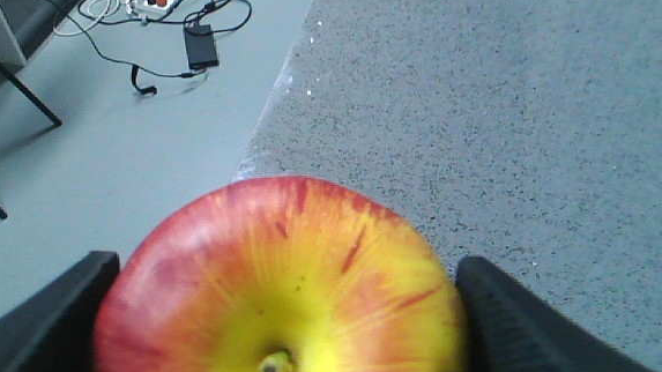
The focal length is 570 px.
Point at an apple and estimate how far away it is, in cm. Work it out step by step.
Pixel: (285, 315)
Edge pixels: (98, 312), (462, 312)
Apparent size = 462 − 98 = 364 px
Real size ≈ 6.5 cm
Distance = focal length × real size ÷ apparent size = 570 × 6.5 ÷ 364 = 10.2 cm
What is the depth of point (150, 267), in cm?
10.2
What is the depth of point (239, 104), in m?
1.819
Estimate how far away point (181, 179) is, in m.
1.624
